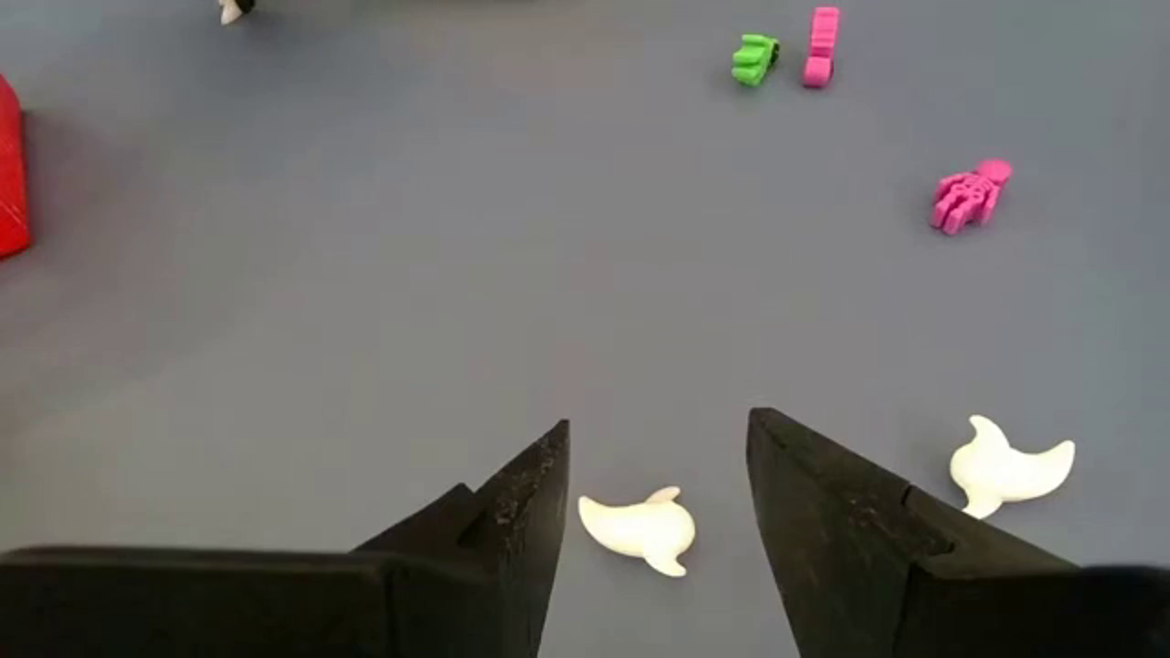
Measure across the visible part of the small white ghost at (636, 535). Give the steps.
True size ≈ 2.5 cm
Opposite edges: (596, 540), (693, 529)
Size in the image = √((693 - 596)² + (540 - 529)²) = 98 px
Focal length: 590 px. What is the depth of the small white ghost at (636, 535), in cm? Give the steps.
Distance from the camera = focal length × true size / size in the image = 590 × 2.5 / 98 = 15.1 cm
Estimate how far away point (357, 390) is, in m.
0.189
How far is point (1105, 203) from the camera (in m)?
0.211
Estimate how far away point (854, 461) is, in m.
0.081
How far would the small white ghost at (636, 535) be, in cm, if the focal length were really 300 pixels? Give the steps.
Distance from the camera = focal length × true size / size in the image = 300 × 2.5 / 98 = 7.7 cm
